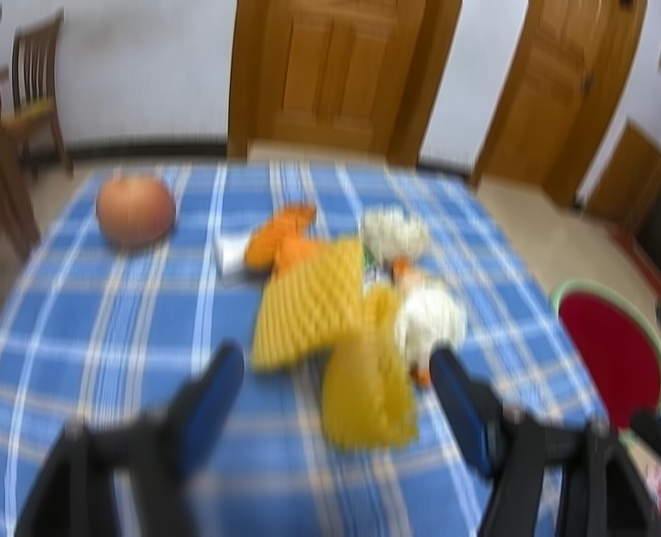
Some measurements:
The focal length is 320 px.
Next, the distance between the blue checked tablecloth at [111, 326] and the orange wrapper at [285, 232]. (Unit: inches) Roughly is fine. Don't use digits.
Six inches

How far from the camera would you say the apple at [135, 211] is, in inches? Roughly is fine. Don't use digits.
Nine inches

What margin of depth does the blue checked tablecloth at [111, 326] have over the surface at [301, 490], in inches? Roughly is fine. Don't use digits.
Two inches

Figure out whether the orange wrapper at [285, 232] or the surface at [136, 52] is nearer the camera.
The orange wrapper at [285, 232]

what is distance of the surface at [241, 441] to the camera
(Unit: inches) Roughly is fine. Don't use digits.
Six inches

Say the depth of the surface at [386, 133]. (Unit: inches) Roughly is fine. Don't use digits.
Sixty-six inches

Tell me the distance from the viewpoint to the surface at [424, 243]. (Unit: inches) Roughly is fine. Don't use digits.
Eleven inches

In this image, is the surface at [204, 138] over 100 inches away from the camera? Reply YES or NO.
NO

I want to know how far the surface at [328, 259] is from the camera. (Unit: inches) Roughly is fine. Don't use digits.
Six inches

